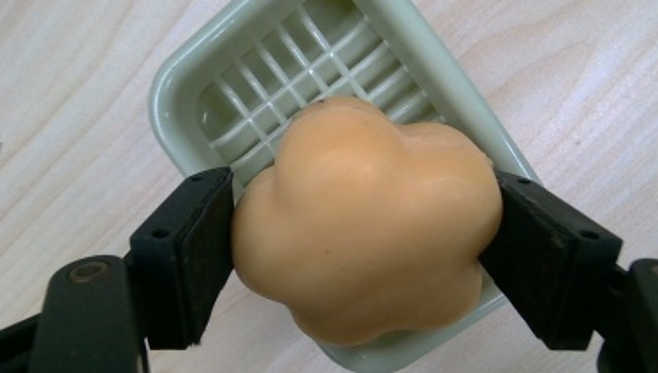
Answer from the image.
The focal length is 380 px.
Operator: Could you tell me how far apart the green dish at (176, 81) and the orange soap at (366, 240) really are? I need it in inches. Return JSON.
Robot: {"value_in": 3.2}
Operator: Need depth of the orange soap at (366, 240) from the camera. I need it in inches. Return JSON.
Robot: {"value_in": 3.0}
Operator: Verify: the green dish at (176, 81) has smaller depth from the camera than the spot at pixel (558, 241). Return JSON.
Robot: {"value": false}
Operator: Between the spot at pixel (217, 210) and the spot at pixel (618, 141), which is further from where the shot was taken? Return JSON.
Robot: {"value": "spot at pixel (618, 141)"}
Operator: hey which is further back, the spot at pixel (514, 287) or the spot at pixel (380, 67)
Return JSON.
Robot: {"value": "spot at pixel (380, 67)"}
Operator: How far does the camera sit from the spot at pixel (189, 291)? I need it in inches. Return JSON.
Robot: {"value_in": 2.8}
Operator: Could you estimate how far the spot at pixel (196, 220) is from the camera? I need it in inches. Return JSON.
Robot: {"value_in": 3.0}
